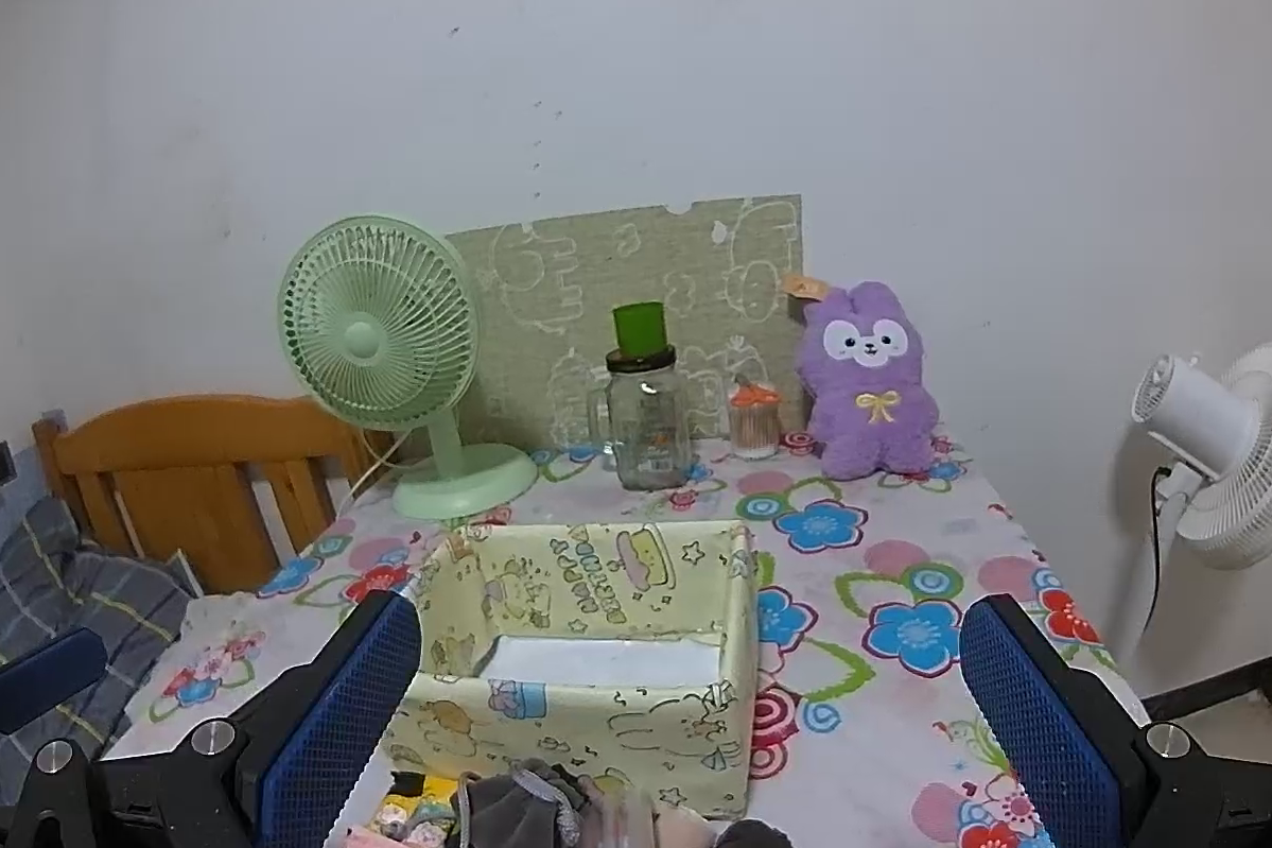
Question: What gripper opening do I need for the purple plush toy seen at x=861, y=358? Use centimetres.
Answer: 11.9

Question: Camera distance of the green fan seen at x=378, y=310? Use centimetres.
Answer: 54.4

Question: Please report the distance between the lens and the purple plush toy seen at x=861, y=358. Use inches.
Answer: 25.8

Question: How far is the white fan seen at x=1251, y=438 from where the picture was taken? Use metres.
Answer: 0.547

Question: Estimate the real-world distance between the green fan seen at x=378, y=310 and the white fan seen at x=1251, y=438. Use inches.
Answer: 37.1

